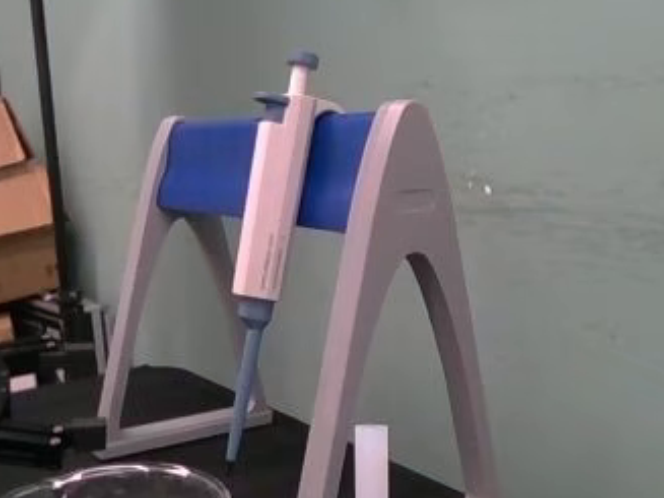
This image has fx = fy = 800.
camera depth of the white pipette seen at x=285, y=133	45.8 centimetres
